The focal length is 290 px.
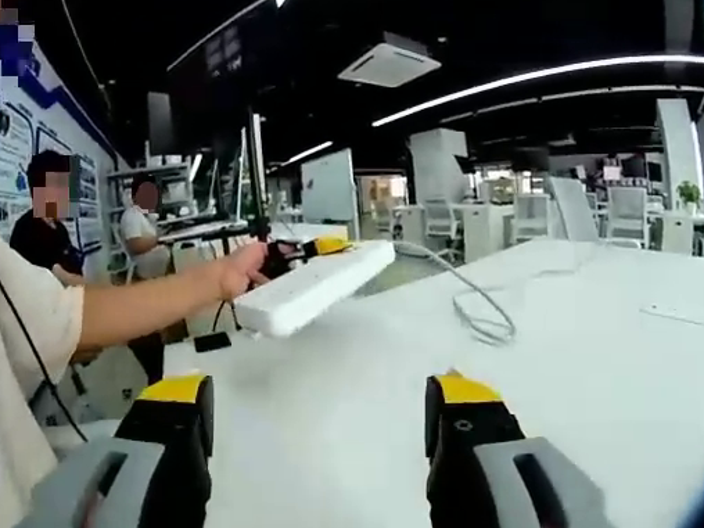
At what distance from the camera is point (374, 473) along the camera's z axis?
15.8 cm

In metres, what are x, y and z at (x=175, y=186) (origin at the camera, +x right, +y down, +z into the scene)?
(-2.774, -1.215, 3.889)

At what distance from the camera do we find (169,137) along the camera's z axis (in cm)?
104.3

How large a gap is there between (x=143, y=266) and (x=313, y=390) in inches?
79.77

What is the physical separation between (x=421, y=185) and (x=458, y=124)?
5.033 ft

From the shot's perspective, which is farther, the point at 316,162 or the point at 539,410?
the point at 316,162

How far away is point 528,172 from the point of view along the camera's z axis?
349.8 centimetres

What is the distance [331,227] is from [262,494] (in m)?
2.004

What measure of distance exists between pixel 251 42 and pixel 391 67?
2738 mm

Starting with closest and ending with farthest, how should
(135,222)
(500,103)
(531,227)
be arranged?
(135,222)
(531,227)
(500,103)

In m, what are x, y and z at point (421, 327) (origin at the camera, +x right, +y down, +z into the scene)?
(0.096, 0.086, 0.382)

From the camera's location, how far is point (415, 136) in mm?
4963

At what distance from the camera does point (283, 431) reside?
0.201m

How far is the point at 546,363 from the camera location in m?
0.248

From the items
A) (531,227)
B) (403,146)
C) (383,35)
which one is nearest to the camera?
(383,35)

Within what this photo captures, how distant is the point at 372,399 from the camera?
0.793 feet

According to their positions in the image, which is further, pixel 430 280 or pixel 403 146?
pixel 403 146

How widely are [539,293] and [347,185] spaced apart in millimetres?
2056

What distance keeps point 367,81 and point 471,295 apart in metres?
3.530

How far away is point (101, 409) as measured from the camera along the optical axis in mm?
974

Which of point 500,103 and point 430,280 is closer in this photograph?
point 430,280

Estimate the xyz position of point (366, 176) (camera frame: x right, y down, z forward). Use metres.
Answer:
(0.272, -1.516, 4.940)

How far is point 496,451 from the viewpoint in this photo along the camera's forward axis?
0.057 m
